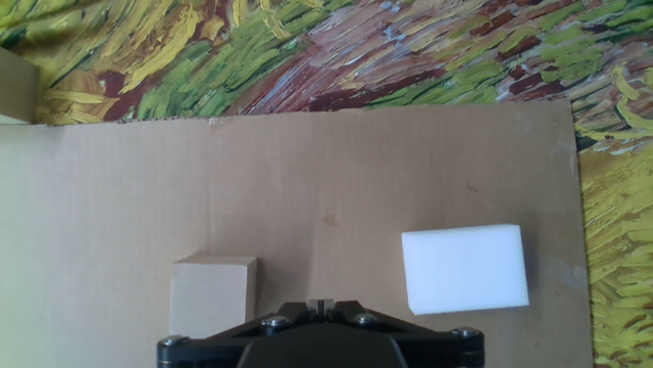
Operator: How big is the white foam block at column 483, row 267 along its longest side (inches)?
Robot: 3.9 inches.
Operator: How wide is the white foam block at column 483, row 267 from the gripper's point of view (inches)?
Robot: 2.7 inches.
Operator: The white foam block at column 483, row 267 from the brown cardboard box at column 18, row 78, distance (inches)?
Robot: 17.3 inches.
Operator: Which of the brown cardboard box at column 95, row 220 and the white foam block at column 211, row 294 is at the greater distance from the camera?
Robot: The brown cardboard box.
